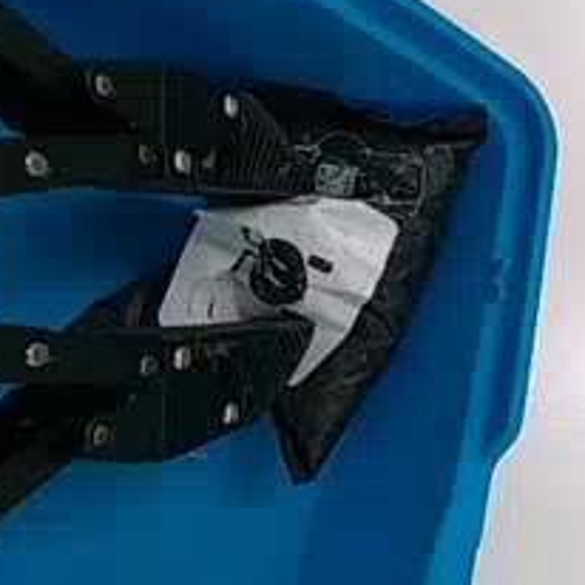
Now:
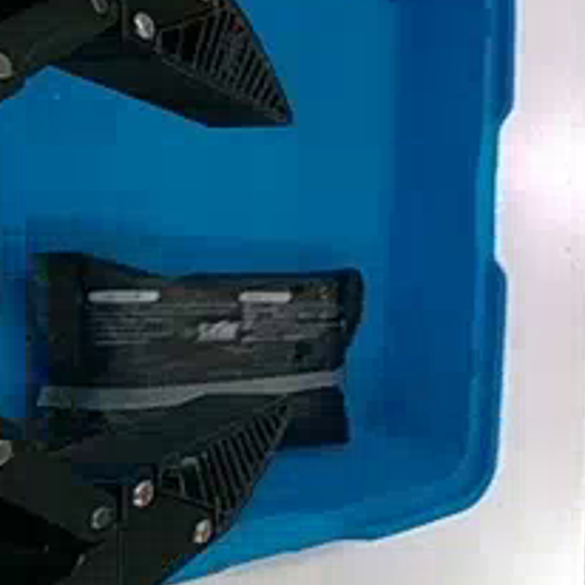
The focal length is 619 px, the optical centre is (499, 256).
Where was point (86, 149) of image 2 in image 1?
out of view
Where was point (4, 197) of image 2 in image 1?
out of view
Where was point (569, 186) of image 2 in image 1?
out of view
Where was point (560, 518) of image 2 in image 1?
out of view
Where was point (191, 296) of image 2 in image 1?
out of view
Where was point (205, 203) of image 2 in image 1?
out of view
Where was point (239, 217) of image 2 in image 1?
out of view
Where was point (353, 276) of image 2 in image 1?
out of view
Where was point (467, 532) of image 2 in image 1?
out of view
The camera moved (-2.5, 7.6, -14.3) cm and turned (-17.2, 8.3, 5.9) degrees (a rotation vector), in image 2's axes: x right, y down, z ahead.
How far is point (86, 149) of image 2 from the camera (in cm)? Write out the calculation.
In image 1: out of view, so can't triangulate
Depth ≈ 24.9 cm
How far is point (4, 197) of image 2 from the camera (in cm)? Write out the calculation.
In image 1: out of view, so can't triangulate
Depth ≈ 22.9 cm
